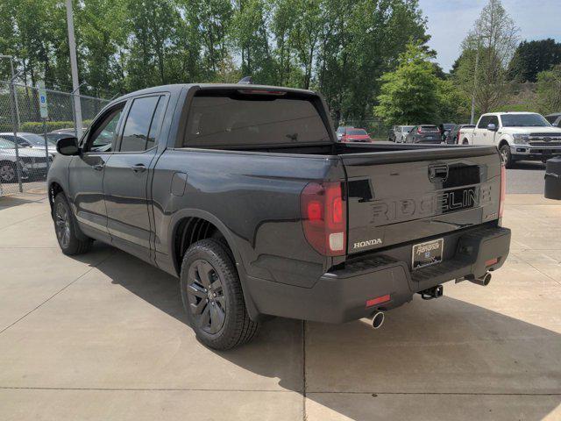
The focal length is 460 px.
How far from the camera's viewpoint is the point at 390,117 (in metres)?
43.6

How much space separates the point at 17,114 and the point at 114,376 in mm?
10509

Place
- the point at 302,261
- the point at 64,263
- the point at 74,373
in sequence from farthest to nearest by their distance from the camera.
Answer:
the point at 64,263 → the point at 74,373 → the point at 302,261

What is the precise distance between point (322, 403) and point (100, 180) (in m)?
3.11

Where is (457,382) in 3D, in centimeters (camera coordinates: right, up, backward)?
(112, -110, -296)

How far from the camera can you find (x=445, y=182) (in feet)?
10.1

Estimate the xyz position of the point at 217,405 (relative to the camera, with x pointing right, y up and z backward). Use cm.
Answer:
(-37, -116, -275)

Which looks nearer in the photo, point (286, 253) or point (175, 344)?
point (286, 253)

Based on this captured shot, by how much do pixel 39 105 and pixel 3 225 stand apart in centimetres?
583

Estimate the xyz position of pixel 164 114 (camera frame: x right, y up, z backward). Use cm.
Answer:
(-97, 80, -386)

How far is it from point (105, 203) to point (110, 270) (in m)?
1.10

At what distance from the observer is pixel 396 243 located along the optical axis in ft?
9.42

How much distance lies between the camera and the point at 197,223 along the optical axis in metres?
3.53

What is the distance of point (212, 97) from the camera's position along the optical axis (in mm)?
3938

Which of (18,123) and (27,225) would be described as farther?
(18,123)

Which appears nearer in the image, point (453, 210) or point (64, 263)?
point (453, 210)

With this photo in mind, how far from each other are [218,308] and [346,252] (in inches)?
46.1

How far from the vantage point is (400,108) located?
42.7m

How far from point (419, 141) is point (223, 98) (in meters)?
26.8

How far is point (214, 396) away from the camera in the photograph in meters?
2.84

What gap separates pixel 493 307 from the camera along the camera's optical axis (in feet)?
13.7

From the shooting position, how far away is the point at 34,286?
190 inches

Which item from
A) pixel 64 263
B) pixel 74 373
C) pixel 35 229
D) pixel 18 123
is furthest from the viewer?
pixel 18 123
